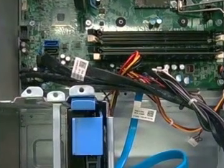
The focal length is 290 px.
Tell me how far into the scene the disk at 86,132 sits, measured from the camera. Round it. 19 cm.
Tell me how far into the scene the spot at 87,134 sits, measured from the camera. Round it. 19 cm.
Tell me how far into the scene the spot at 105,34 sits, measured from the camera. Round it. 34 cm.
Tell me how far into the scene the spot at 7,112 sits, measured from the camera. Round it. 29 cm.
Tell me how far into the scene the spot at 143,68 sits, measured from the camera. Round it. 31 cm.
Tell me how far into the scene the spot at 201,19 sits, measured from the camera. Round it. 36 cm.
